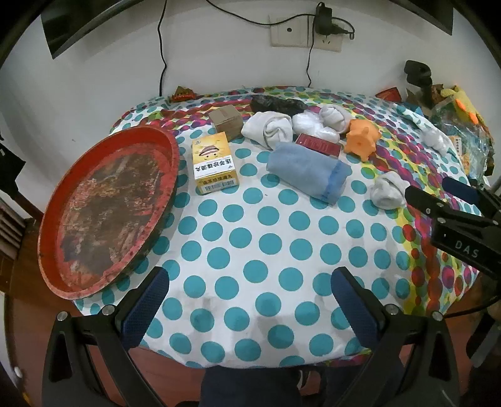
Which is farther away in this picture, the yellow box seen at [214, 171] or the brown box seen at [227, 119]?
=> the brown box
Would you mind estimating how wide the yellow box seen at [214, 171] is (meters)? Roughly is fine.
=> 0.05 m
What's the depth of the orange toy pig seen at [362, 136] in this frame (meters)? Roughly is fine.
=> 0.23 m
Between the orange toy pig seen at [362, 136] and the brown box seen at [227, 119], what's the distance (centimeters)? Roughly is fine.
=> 20 cm
